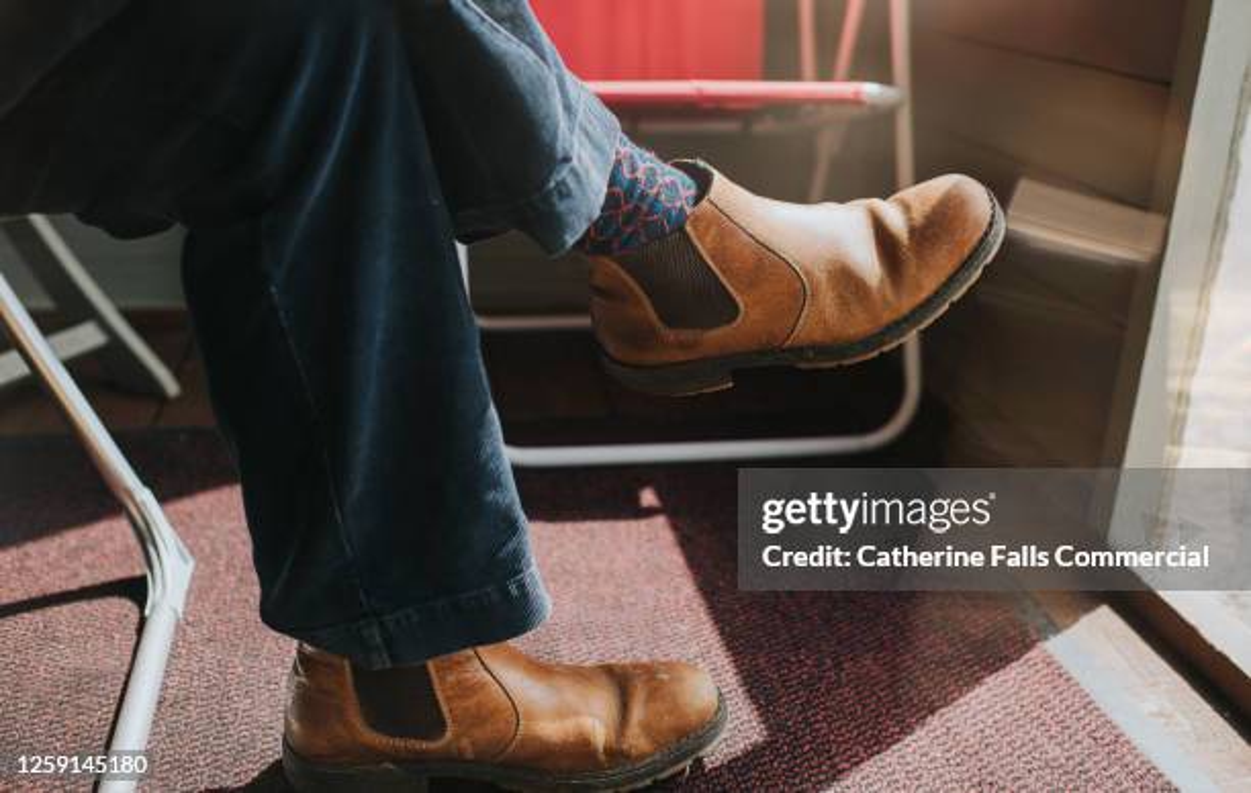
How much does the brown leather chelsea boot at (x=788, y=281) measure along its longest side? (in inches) Around 11.8 inches
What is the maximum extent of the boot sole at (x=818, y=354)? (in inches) Around 11.6 inches
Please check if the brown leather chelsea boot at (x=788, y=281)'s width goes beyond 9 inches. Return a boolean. False
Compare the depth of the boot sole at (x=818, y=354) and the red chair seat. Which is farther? The red chair seat
